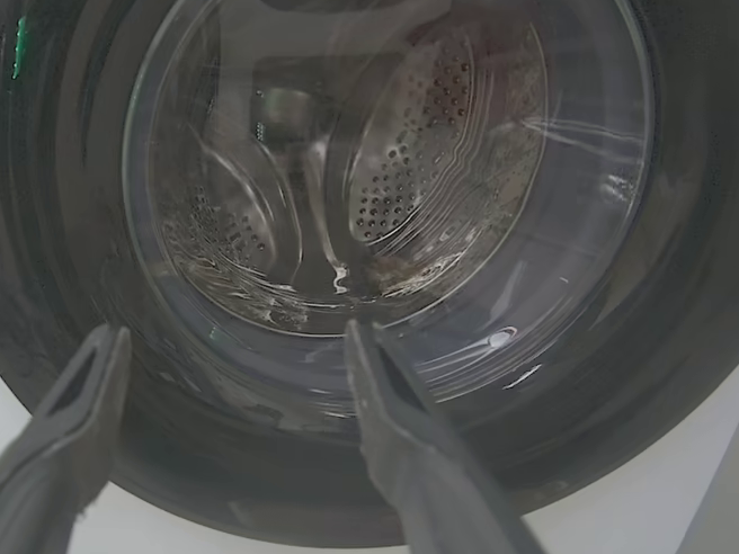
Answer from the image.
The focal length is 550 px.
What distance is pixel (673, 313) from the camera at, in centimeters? approximately 38.2 centimeters
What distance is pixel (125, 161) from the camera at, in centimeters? approximately 28.9 centimeters
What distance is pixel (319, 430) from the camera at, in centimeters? approximately 37.4 centimeters
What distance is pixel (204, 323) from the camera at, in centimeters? approximately 36.0 centimeters
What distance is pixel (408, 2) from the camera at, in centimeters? approximately 32.2 centimeters
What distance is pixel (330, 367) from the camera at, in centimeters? approximately 40.4 centimeters
